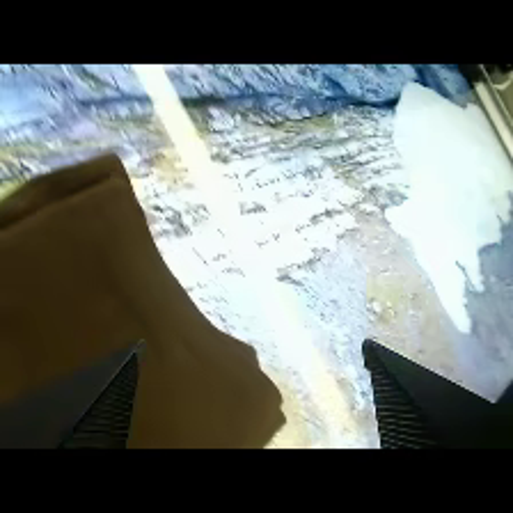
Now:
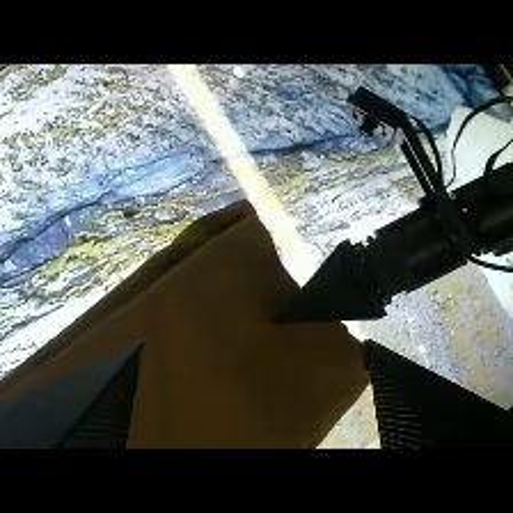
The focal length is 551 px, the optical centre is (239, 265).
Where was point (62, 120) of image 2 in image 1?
out of view
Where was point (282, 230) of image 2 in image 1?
[172, 207]
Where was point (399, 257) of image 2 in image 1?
moved
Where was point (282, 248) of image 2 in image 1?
[169, 232]
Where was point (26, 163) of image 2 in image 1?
out of view
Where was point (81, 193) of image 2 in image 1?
out of view
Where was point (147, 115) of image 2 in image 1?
out of view
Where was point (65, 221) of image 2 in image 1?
out of view
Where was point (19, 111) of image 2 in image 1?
out of view
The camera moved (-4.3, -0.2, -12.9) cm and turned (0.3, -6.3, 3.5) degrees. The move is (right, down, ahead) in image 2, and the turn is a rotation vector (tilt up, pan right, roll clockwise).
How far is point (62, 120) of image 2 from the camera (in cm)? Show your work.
Match in image 1: out of view, so can't triangulate
Depth ≈ 41.9 cm
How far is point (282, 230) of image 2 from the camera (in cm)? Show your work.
Match in image 1: (172, 207)
Lens distortion: small
With the camera's turn undone = (172, 207) rotated by (-0.3, 6.3, -3.5) degrees = (230, 213)
Parallax in x = 230 - 282 = -52 px
Pixels from centre = 230 - 239 = -9 px
Depth = (focal length · move right - pixels from centre · move ahead) / parallax = (551 · (-4.3) - (-9) · (-12.9)) / (-52) = (-2369.3 - 116.1) / (-52) = -2485.4 / (-52) = 47.8 cm
